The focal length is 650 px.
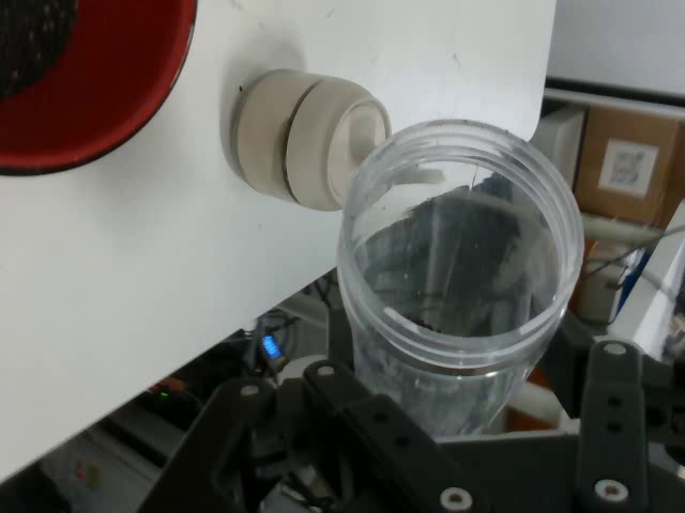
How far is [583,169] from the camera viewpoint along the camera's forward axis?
1384mm

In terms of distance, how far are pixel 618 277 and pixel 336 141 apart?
1.06 m

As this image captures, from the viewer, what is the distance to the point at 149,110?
28.4 cm

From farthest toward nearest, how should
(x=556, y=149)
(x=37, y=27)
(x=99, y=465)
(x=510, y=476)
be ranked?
(x=556, y=149), (x=99, y=465), (x=37, y=27), (x=510, y=476)

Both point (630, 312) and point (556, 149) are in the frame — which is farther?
point (556, 149)

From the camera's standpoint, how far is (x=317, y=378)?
14.0 centimetres

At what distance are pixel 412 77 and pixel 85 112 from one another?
35.7cm

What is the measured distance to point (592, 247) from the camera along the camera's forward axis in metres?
1.30

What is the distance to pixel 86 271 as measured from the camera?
0.36m

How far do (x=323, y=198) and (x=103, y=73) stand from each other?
5.64 inches

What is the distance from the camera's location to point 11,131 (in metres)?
0.26

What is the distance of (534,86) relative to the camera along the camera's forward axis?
0.82 m

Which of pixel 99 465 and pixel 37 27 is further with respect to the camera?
pixel 99 465

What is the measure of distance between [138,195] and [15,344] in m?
0.10

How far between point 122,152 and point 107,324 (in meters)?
0.10

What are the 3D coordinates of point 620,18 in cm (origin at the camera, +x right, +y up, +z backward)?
(44.5, 38.4, -105.3)

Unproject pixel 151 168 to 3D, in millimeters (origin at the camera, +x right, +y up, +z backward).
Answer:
(-110, 50, -371)

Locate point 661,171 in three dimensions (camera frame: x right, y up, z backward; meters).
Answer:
(0.628, 0.167, -1.291)

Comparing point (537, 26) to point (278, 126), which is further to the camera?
point (537, 26)

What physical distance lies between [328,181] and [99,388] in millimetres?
184

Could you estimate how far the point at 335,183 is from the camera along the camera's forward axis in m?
0.38

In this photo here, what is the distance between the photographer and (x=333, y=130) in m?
0.37

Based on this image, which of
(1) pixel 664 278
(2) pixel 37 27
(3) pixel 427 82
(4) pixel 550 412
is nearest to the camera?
(2) pixel 37 27
